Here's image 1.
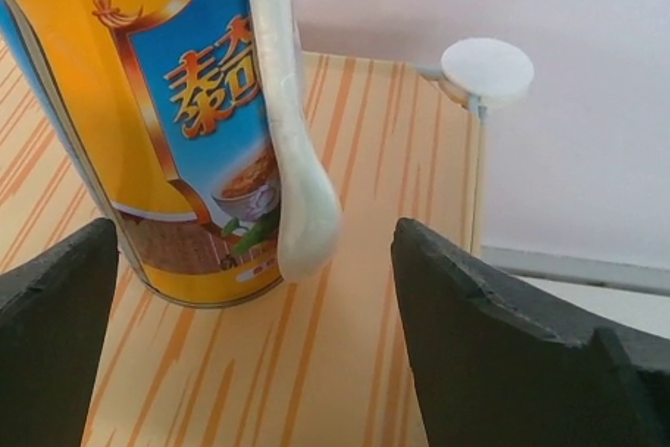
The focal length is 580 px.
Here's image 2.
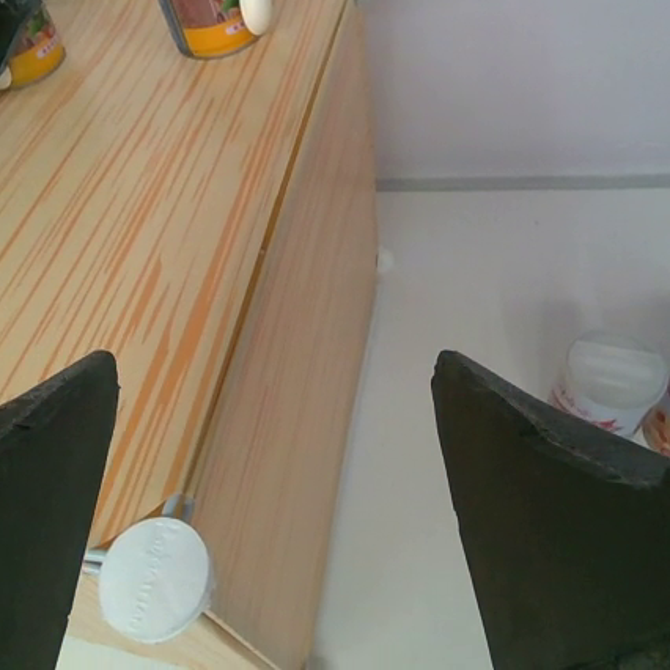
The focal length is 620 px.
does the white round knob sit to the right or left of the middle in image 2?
left
